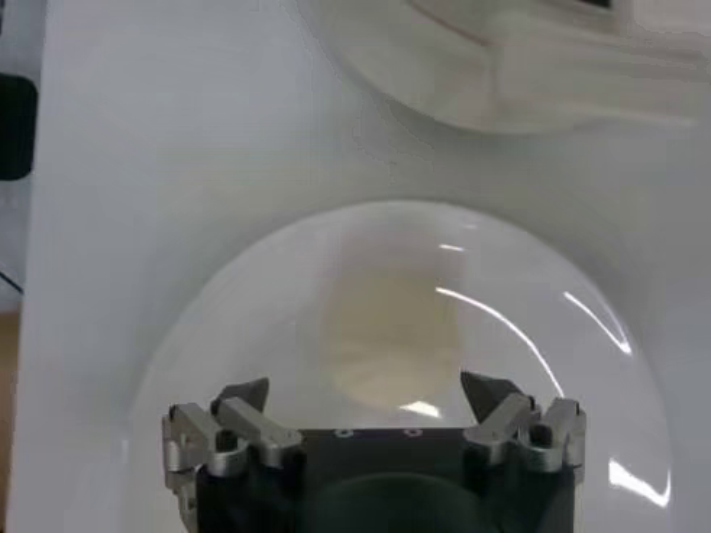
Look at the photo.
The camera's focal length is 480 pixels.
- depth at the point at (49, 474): 10.5 inches
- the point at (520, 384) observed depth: 11.5 inches
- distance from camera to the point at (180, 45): 11.6 inches
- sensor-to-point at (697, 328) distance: 12.3 inches
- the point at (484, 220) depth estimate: 11.2 inches
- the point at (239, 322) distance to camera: 10.7 inches
